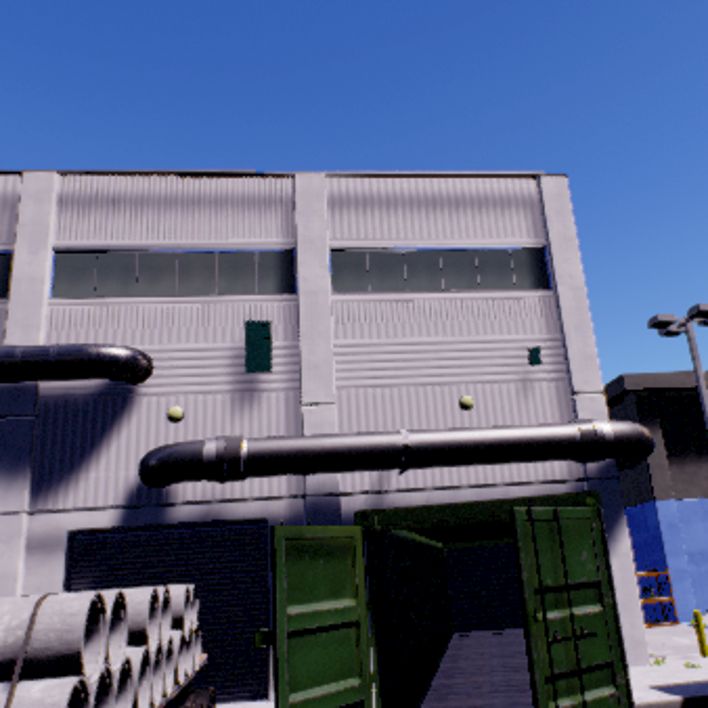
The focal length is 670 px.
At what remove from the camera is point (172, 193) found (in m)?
20.9

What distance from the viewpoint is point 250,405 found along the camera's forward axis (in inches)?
748

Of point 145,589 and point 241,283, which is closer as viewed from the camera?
point 145,589

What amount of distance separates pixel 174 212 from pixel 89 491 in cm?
849

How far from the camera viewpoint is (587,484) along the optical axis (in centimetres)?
1878

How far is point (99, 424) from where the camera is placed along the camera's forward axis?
60.9ft

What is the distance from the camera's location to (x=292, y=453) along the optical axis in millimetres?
17120

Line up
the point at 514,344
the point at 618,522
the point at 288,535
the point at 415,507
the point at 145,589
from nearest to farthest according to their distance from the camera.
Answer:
1. the point at 288,535
2. the point at 415,507
3. the point at 145,589
4. the point at 618,522
5. the point at 514,344

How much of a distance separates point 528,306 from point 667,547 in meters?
14.9

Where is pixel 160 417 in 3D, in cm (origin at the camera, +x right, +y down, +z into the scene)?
(-527, 175, 1873)

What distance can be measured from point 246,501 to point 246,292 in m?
6.16

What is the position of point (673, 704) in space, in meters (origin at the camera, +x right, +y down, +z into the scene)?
(6.43, 7.03, 13.13)

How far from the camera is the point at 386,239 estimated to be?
68.7 feet

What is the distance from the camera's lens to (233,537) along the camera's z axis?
18.1m

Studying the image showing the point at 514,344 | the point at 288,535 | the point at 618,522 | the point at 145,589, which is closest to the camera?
the point at 288,535

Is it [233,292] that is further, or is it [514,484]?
[233,292]

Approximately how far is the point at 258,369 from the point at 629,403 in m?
19.7

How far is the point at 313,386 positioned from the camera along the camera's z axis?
19085 millimetres

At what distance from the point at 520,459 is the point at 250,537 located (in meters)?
7.55

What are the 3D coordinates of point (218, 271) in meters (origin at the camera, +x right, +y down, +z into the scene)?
(-3.99, -2.49, 20.33)

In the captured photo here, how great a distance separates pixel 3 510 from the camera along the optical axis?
1751 centimetres

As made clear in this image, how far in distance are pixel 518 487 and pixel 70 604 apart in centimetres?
1429

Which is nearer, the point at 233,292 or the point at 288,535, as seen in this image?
the point at 288,535
